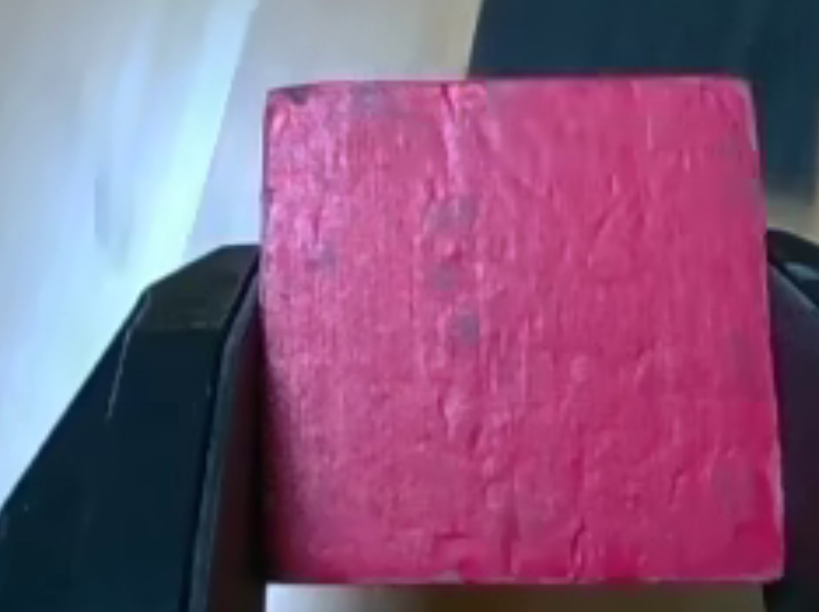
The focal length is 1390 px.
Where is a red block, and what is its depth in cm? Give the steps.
Location: (516, 326)
Endpoints: (514, 77), (525, 581)
Size in pixels = √((525 − 514)² + (581 − 77)²) = 504 px
Real size ≈ 4.2 cm
Depth = focal length × real size / size in pixels = 1390 × 4.2 / 504 = 11.6 cm
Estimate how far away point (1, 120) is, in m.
0.188
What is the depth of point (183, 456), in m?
0.093
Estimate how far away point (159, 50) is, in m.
0.192
